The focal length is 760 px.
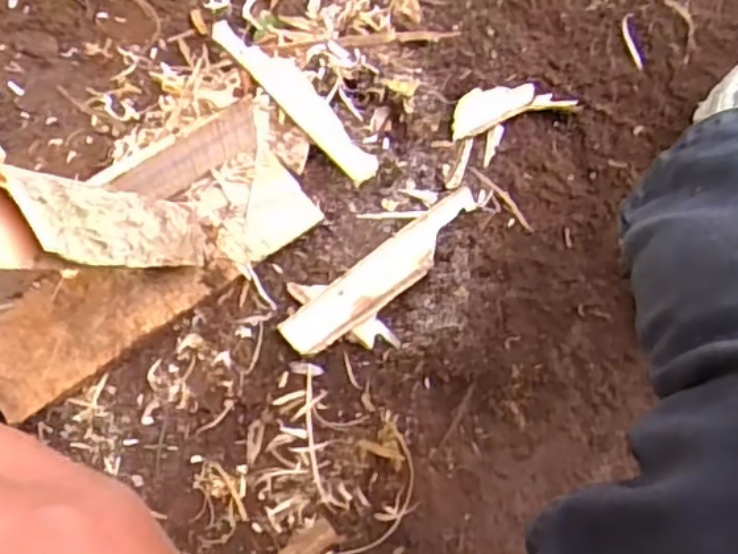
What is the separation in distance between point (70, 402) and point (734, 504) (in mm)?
495

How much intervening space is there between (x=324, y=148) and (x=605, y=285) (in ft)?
0.889

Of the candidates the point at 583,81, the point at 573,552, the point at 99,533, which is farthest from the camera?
the point at 583,81

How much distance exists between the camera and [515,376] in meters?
0.610

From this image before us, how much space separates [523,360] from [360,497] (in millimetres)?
170

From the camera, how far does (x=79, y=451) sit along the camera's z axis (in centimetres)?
58.1

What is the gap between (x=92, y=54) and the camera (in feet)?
2.444

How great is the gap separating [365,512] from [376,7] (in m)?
0.509

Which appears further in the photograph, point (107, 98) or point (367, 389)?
point (107, 98)

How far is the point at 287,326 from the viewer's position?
1.958 ft

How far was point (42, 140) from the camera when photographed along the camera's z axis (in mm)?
687

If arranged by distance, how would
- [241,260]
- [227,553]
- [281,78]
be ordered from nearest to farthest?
[227,553]
[241,260]
[281,78]

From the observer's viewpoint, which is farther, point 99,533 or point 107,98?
point 107,98

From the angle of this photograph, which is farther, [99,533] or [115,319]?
[115,319]

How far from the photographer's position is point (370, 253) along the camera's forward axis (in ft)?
2.082

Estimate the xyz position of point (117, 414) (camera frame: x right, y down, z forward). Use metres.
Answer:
(-0.192, 0.105, 0.586)

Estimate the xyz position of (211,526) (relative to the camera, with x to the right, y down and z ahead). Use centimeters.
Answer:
(-11.6, 18.4, 56.4)

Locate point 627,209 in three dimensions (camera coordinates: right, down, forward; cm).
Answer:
(17.8, -4.7, 52.4)

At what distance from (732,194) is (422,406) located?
290 millimetres

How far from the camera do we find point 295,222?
2.081ft

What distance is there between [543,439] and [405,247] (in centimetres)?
19.0

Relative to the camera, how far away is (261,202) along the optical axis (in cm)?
63.9

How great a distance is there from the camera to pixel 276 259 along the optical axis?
2.112ft
